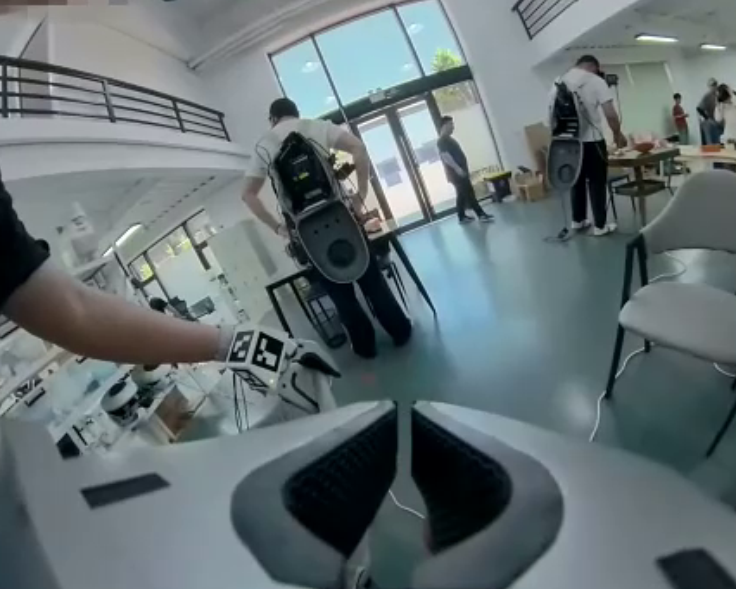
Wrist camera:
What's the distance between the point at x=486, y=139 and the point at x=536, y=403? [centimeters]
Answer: 500.7 cm
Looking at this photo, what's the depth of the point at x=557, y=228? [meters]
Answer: Around 2.327 m.
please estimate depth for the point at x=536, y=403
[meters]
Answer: It's roughly 0.943 m from the lens.
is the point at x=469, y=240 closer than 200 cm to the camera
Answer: No
